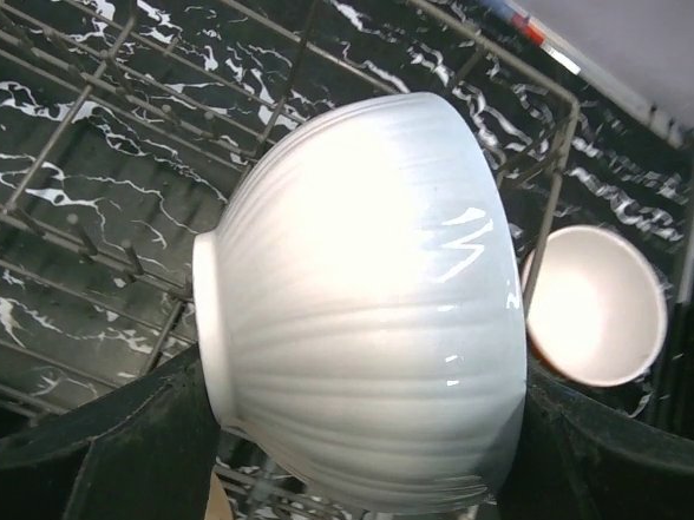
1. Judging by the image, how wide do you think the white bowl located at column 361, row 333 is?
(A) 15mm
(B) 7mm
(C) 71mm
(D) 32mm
(C)
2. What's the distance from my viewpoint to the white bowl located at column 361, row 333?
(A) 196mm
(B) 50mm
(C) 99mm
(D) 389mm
(C)
